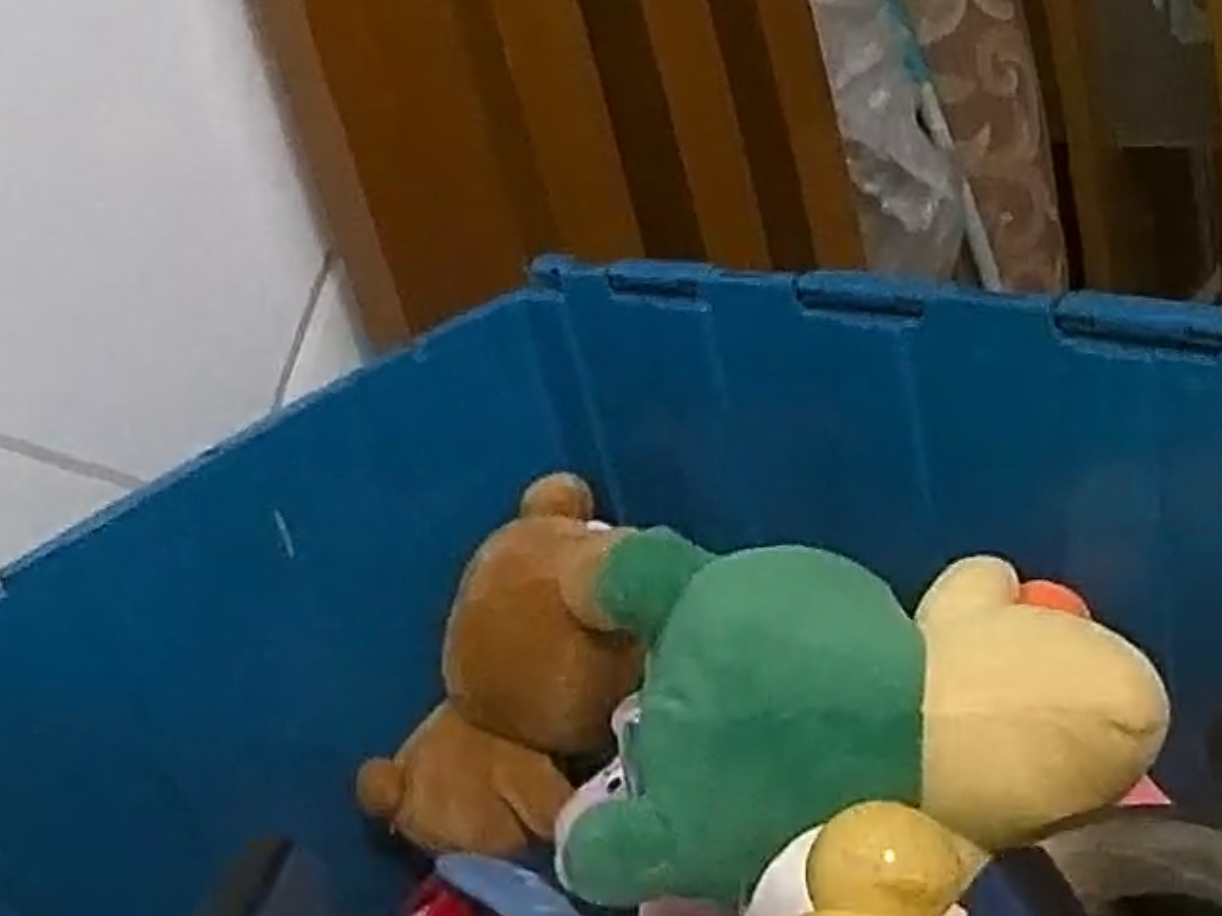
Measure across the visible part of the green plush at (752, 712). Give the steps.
Physical size: about 11.9 cm
Edges: (730, 907), (772, 548)
Apparent size = sqrt((772 - 730)^2 + (907 - 548)^2) = 361 px
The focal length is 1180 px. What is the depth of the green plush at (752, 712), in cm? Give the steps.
Depth = focal length * physical size / apparent size = 1180 * 11.9 / 361 = 38.9 cm
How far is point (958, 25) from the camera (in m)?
1.07
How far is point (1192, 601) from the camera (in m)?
0.38
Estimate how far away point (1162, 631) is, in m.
0.39
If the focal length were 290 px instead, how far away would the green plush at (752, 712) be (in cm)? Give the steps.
Depth = focal length * physical size / apparent size = 290 * 11.9 / 361 = 9.6 cm
